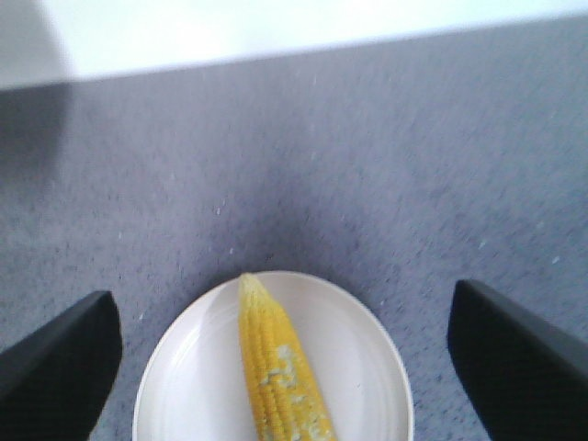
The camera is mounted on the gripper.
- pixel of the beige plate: x=367, y=368
